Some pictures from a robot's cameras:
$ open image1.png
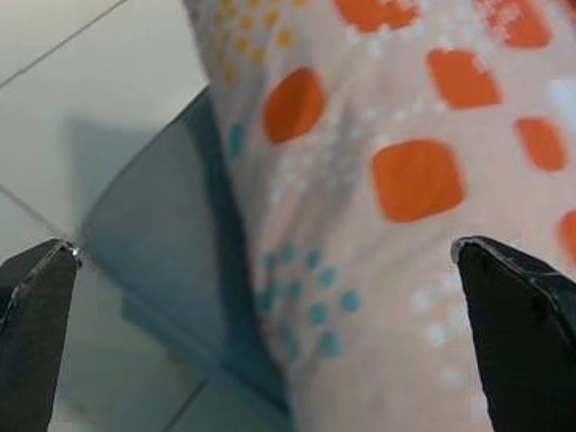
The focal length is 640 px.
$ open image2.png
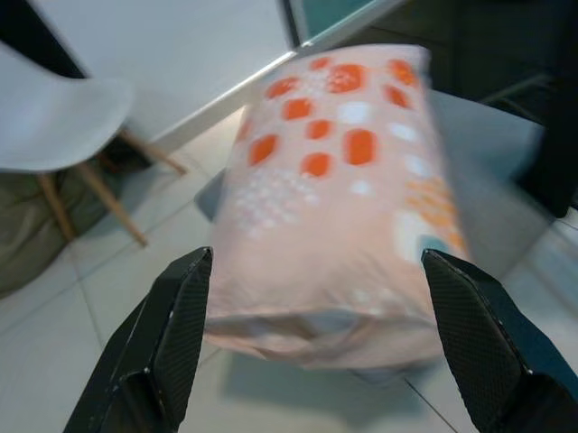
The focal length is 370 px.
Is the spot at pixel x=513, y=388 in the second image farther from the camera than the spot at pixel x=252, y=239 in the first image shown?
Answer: Nope.
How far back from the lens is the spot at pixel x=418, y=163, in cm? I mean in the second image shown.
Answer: About 53.4 cm.
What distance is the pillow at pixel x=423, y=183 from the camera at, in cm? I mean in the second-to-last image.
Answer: About 44.5 cm.
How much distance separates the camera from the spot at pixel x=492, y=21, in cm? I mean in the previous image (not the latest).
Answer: About 55.2 cm.
